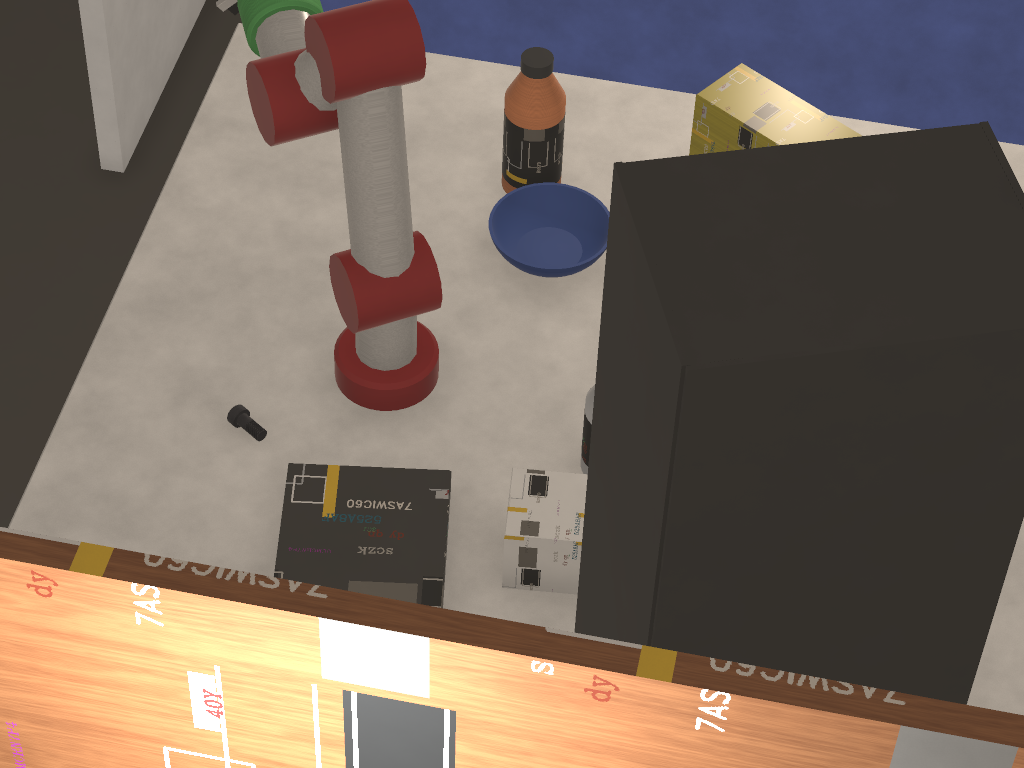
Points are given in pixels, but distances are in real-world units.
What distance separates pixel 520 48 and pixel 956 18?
1.580 feet

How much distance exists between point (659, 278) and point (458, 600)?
22.68 inches

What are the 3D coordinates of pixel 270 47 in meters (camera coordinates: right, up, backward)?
(-0.196, 0.273, -1.878)

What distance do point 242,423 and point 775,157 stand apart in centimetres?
68.9

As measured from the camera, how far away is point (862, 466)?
55.91 inches

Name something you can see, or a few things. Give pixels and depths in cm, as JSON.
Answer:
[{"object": "bottle", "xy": [533, 123], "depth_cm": 212.6}]

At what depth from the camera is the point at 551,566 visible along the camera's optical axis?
1.86m

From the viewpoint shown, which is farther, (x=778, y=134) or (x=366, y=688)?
(x=778, y=134)

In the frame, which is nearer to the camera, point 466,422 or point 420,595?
point 420,595

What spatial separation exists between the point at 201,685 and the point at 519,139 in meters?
0.98

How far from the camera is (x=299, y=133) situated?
1856 millimetres

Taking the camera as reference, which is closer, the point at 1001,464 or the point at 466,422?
the point at 1001,464

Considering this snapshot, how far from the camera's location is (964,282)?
1377 millimetres

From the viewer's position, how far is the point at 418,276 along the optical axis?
1931 mm

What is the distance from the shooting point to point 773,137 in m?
2.12

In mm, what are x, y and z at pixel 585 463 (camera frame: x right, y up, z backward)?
(62, -67, -1961)

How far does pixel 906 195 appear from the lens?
1.43 m

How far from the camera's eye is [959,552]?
4.946ft
